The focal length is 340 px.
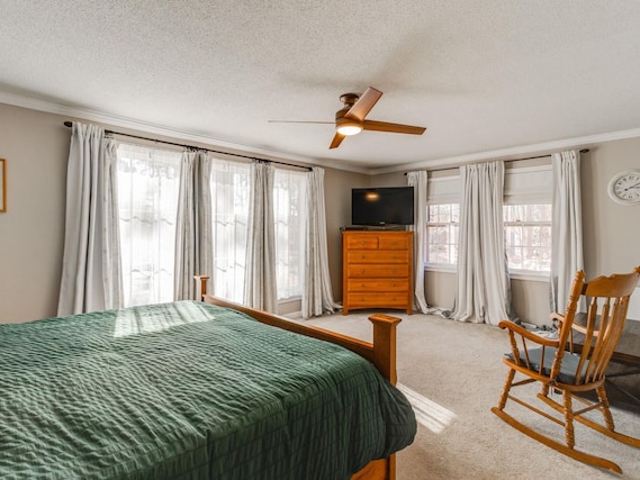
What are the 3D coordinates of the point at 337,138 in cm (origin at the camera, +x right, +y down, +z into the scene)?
(16, -89, 298)

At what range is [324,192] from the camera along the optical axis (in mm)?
5485

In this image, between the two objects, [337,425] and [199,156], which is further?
[199,156]

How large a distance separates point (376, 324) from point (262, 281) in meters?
3.13

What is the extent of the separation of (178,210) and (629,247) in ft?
16.5

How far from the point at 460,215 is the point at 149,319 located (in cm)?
429

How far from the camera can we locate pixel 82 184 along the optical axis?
310 cm

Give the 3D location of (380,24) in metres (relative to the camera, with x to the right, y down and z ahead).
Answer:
(0.33, -1.18, 1.85)

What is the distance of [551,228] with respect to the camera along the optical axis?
13.9 feet

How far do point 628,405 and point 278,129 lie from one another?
384 centimetres

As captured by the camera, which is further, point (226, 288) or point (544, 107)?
point (226, 288)

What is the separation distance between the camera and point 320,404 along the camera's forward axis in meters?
1.28

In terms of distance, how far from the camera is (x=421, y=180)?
5.43m

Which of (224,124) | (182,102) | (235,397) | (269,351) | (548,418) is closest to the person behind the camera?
(235,397)

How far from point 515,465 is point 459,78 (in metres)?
2.52

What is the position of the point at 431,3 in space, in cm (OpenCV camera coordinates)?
(56, -118, 169)

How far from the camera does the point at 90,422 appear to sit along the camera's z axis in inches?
40.3

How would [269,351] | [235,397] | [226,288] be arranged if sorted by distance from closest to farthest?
[235,397] < [269,351] < [226,288]

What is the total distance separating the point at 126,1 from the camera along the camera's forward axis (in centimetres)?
169

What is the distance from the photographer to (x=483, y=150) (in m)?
4.67

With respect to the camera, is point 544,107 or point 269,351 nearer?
point 269,351

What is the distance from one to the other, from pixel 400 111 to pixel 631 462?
2916mm

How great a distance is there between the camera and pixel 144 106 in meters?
3.06
